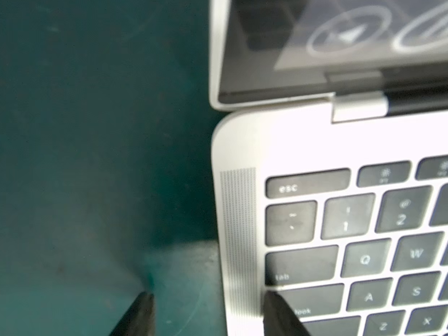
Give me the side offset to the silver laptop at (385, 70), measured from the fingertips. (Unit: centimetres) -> Right by 4.8 centimetres
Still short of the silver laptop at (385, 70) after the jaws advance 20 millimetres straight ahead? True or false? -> False
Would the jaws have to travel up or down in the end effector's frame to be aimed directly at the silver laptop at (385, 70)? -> Up
